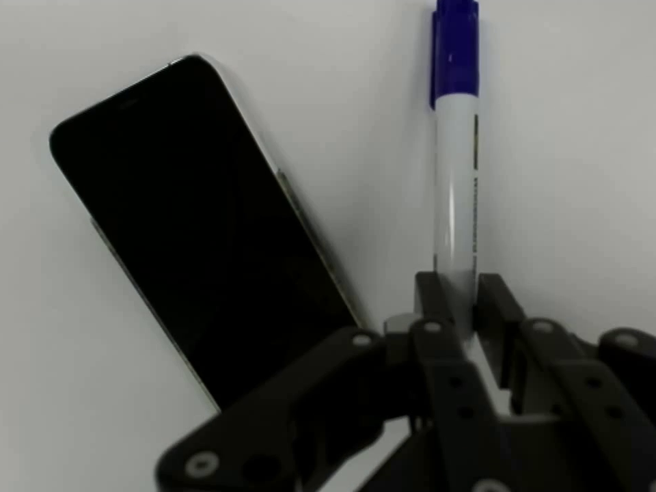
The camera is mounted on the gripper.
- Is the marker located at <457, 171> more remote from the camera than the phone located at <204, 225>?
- No.
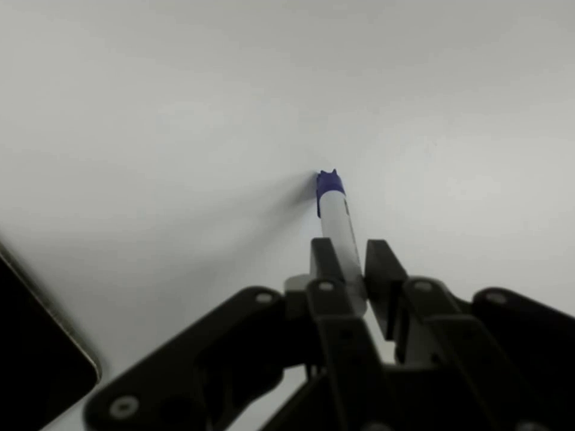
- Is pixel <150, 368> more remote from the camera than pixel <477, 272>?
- No.
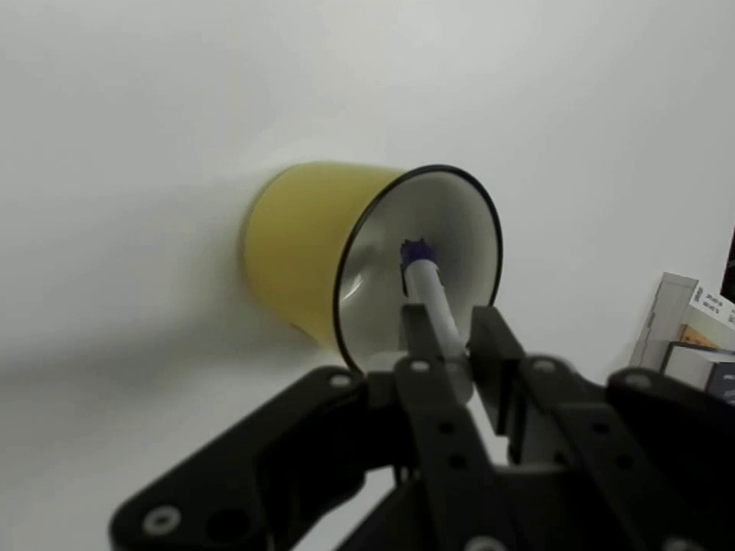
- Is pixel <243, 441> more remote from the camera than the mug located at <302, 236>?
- No.
